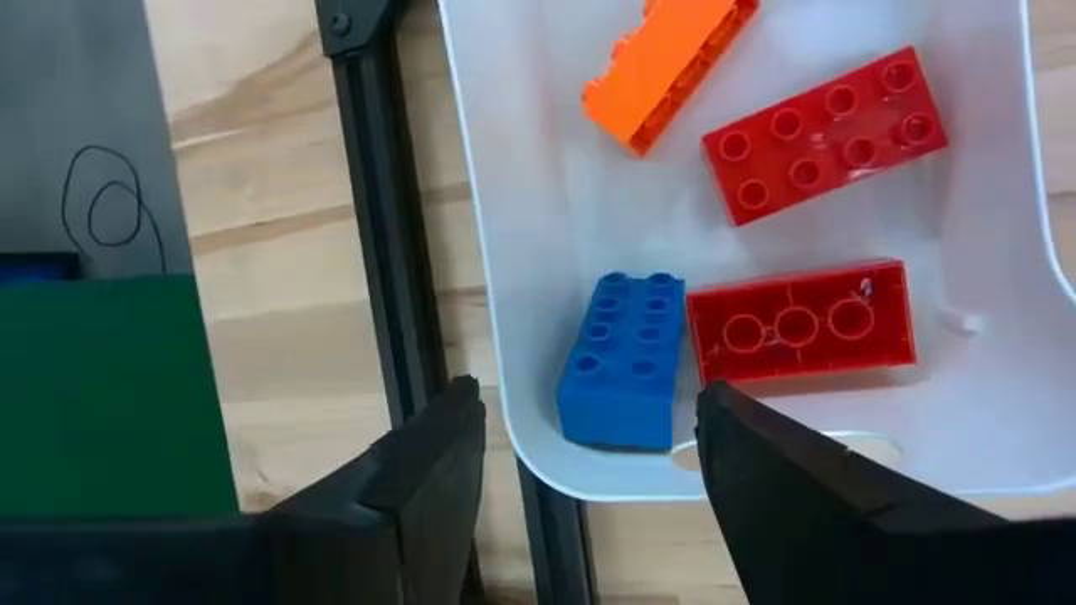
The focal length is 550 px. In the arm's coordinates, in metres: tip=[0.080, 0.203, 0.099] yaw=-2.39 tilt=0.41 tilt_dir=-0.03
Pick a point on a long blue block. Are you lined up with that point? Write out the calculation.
Long blue block: pixel (617, 378)
Spot straight below the gripper: (631, 361)
Offset right in the image ≈ -0.003 m
Offset up in the image ≈ -0.004 m
Image right, in the arm's axes = (cos(yaw), sin(yaw)) = (cos(-2.39), sin(-2.39)) = (-0.731, -0.683)
Image up, in the arm's axes = (-sin(yaw), cos(yaw)) = (0.683, -0.731)
Move = offset right × image right + offset up × image up = -0.003 × (-0.731, -0.683) + (-0.004) × (0.683, -0.731) = (-0.001, 0.005) m
Goal = tip + move = (0.080, 0.203) + (-0.001, 0.005) = (0.079, 0.208) m
Distance to move = √((-0.001)² + 0.005²) = 0.005 m
Lined up (within 0.02 m)? 0.005 < 0.02, so yes
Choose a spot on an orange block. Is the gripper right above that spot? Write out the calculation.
Orange block: pixel (666, 56)
Spot straight below the gripper: (631, 361)
Offset right in the image ≈ 0.009 m
Offset up in the image ≈ 0.093 m
Image right, in the arm's axes = (cos(yaw), sin(yaw)) = (cos(-2.39), sin(-2.39)) = (-0.731, -0.683)
Image up, in the arm's axes = (-sin(yaw), cos(yaw)) = (0.683, -0.731)
Move = offset right × image right + offset up × image up = 0.009 × (-0.731, -0.683) + 0.093 × (0.683, -0.731) = (0.057, -0.074) m
Goal = tip + move = (0.080, 0.203) + (0.057, -0.074) = (0.137, 0.129) m
Distance to move = √(0.057² + (-0.074)²) = 0.093 m
Lined up (within 0.02 m)? 0.093 ≥ 0.02, so no
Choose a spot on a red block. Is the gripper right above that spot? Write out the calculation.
Red block: pixel (858, 126)
Spot straight below the gripper: (631, 361)
Offset right in the image ≈ 0.066 m
Offset up in the image ≈ 0.070 m
Image right, in the arm's axes = (cos(yaw), sin(yaw)) = (cos(-2.39), sin(-2.39)) = (-0.731, -0.683)
Image up, in the arm's axes = (-sin(yaw), cos(yaw)) = (0.683, -0.731)
Move = offset right × image right + offset up × image up = 0.066 × (-0.731, -0.683) + 0.070 × (0.683, -0.731) = (0.000, -0.096) m
Goal = tip + move = (0.080, 0.203) + (0.000, -0.096) = (0.080, 0.107) m
Distance to move = √(0.000² + (-0.096)²) = 0.096 m
Lined up (within 0.02 m)? 0.096 ≥ 0.02, so no
